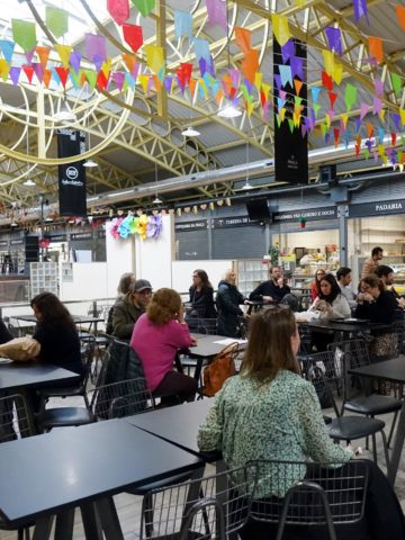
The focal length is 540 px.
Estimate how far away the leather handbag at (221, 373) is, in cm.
378.0
